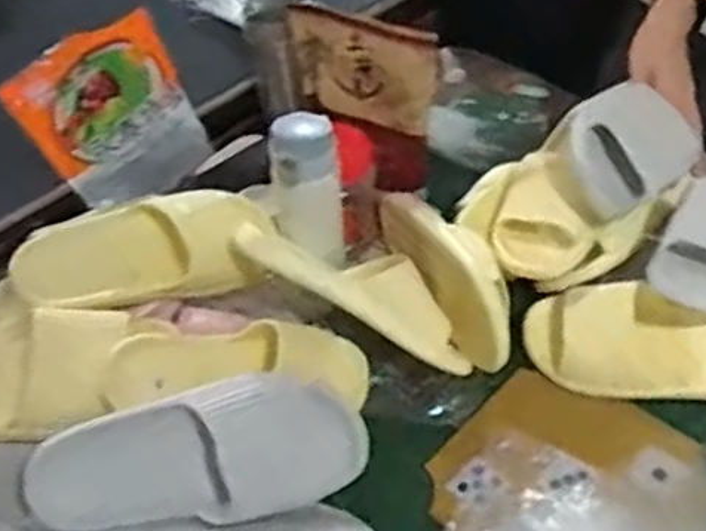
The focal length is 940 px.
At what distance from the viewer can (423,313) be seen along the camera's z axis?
856mm

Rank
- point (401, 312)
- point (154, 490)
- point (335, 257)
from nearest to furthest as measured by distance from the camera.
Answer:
point (154, 490), point (401, 312), point (335, 257)

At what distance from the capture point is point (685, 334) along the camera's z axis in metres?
0.842

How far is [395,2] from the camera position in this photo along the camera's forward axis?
1219mm

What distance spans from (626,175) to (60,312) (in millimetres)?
532

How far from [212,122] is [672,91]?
1.654ft

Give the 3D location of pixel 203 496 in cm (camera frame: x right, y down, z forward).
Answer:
(-11.9, 18.4, 76.1)

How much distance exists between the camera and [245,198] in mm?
917

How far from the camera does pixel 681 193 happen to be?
34.98 inches

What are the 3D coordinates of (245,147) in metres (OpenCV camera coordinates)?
(-0.121, -0.132, 1.053)

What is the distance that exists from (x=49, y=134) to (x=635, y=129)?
1.880 ft

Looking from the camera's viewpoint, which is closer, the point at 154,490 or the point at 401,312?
the point at 154,490

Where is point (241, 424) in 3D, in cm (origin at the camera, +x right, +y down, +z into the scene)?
(-8.9, 12.7, 75.9)

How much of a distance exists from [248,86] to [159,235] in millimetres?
268

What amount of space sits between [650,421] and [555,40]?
64.7cm

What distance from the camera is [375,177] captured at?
0.997 meters

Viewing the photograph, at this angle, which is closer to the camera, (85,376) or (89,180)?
(85,376)

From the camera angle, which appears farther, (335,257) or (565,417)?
(335,257)

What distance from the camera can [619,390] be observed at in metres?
0.862

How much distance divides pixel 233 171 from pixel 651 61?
18.17 inches

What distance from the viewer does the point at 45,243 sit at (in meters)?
0.822

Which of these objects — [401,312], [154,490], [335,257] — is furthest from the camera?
[335,257]

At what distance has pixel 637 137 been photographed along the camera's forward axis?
0.891 metres
